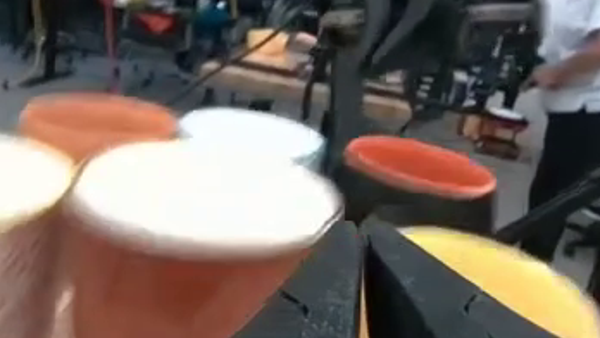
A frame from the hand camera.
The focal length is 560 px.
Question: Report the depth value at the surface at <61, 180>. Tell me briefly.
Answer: The surface at <61, 180> has a depth from the camera of 220 mm.

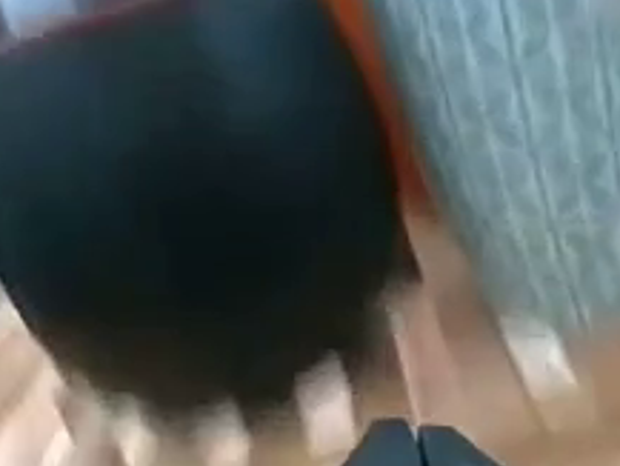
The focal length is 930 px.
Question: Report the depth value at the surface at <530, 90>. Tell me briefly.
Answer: The surface at <530, 90> has a depth from the camera of 203 mm.

